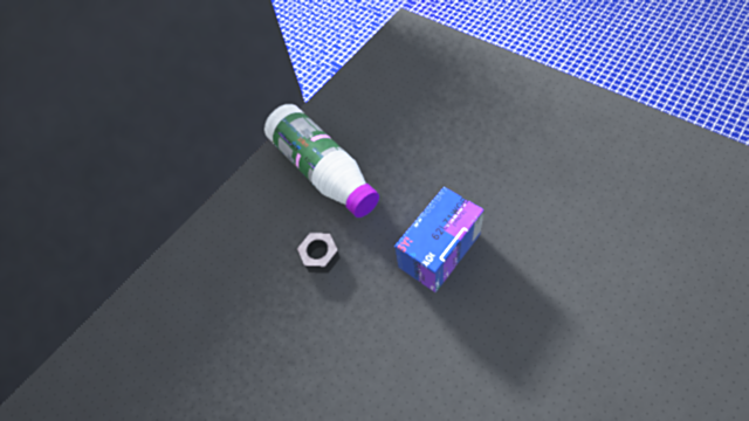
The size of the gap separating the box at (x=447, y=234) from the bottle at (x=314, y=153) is 2.0 inches.
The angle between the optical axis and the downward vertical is 31 degrees.
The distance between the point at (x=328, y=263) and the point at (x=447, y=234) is 4.4 inches.
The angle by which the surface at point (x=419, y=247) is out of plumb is 90 degrees.
